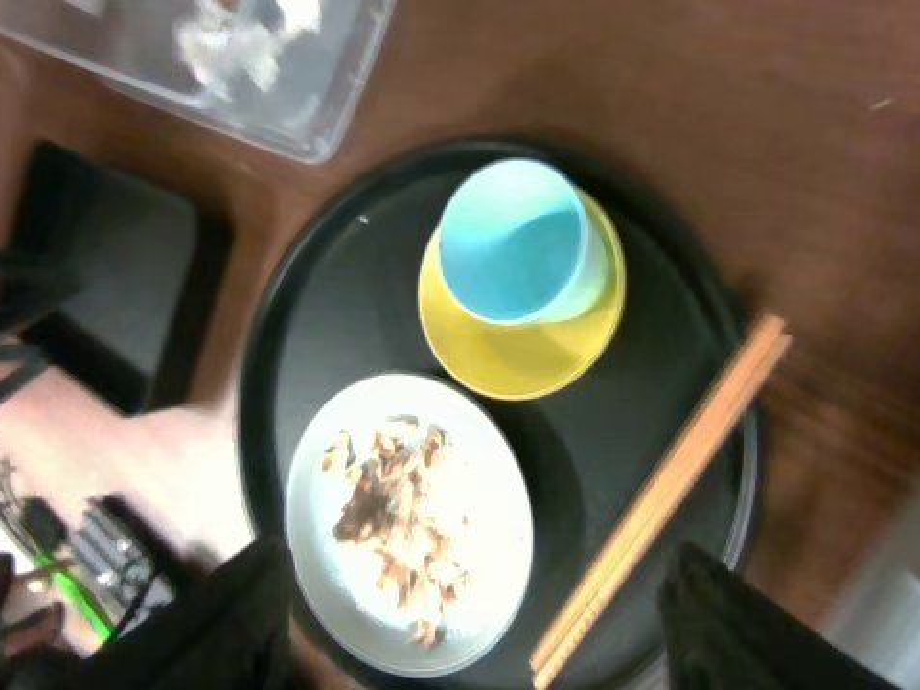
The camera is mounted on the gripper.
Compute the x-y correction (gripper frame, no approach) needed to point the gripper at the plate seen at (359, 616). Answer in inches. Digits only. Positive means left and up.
(3.0, -10.5)
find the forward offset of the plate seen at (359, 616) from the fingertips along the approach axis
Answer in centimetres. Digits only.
22.8
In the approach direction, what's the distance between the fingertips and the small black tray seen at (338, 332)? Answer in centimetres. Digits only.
33.9
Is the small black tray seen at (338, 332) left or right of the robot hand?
left
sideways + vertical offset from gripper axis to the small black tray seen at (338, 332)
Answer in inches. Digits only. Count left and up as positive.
(3.9, -4.2)
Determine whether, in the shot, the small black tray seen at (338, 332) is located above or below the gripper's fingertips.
above
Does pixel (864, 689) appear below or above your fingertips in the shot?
below
